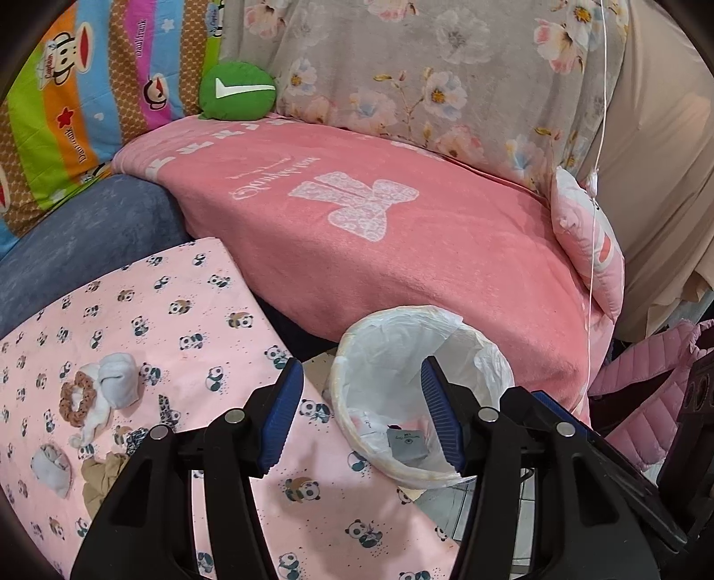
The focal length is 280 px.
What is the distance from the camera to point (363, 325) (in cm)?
35.3

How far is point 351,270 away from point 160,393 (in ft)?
1.108

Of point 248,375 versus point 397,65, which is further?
point 397,65

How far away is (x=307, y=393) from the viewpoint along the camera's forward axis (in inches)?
11.62

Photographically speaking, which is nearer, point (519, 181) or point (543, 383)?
point (543, 383)

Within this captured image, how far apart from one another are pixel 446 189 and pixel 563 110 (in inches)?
20.69

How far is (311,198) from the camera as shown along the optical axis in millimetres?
499

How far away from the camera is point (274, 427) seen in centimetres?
8.4

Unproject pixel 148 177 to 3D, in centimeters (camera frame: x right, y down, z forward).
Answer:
(-61.7, -32.9, 55.6)

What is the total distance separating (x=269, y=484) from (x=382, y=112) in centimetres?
107.2

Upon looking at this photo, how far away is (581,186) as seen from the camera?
0.649 metres

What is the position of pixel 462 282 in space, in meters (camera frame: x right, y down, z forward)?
(0.161, -0.017, 0.429)

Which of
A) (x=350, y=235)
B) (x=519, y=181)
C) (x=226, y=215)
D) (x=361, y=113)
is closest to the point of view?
(x=350, y=235)

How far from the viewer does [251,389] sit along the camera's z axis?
0.281 m

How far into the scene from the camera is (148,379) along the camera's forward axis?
0.816 feet

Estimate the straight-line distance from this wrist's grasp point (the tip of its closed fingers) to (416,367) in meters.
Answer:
0.369

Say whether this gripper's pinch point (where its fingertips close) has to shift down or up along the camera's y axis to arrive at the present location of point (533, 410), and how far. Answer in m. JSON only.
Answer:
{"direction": "down", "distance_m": 0.023}

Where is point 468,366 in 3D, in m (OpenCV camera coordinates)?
(0.163, 0.115, 0.395)

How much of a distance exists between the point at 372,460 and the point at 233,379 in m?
0.179

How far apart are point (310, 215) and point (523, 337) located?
16.28 inches

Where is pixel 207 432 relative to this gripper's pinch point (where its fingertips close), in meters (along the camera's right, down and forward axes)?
(-0.049, 0.010, -0.062)

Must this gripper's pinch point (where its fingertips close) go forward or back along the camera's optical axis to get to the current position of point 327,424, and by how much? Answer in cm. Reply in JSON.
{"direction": "forward", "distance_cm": 14.1}

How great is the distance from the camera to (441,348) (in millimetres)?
423

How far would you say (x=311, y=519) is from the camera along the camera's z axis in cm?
19.5

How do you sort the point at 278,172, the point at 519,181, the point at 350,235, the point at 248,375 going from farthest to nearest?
the point at 519,181 > the point at 278,172 > the point at 350,235 > the point at 248,375

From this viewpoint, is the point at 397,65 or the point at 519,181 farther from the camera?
the point at 519,181

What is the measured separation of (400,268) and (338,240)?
0.111 m
